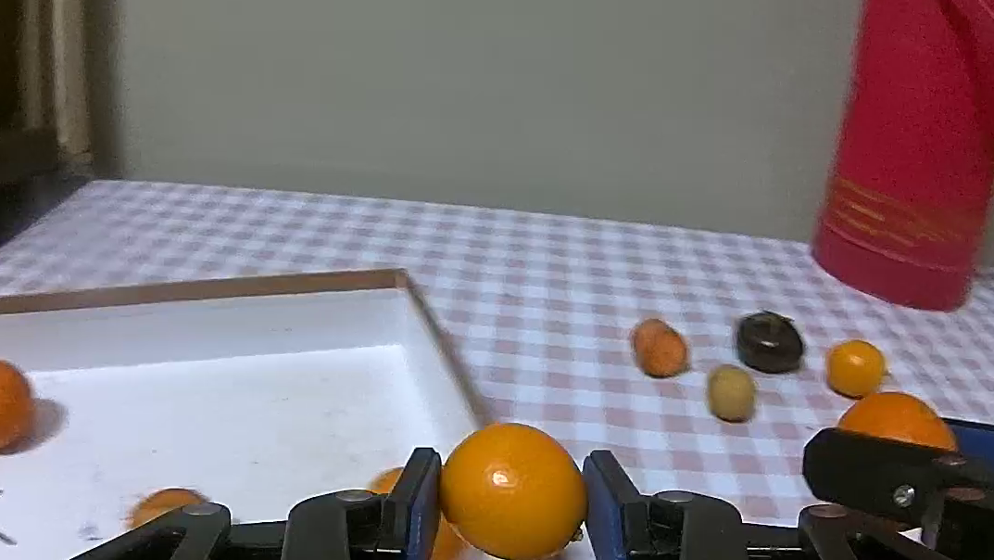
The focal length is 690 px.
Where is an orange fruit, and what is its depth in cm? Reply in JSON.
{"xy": [511, 493], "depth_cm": 13.5}
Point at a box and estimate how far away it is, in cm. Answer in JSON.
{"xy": [254, 393], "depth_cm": 31.8}
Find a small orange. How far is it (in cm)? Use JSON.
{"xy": [856, 363], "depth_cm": 35.5}
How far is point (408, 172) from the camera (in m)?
0.630
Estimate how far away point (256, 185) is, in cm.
64.6
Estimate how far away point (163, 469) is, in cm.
25.9
